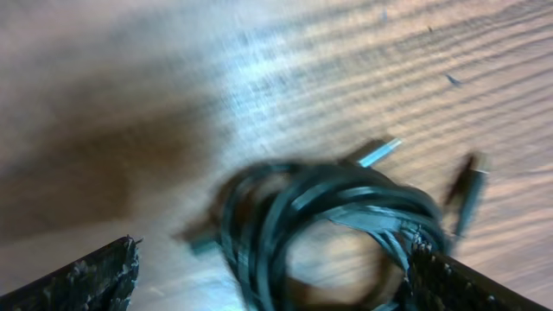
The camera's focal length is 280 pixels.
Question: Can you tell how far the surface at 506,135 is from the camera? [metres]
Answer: About 0.169 metres

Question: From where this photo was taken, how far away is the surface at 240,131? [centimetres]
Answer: About 12.1 centimetres

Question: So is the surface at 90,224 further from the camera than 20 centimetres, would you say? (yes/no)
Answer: No

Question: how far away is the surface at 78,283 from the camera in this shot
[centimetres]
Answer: About 6.7 centimetres

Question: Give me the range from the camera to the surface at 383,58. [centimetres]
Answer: About 13.7 centimetres

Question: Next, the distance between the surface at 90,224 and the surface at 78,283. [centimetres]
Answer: About 4.9 centimetres

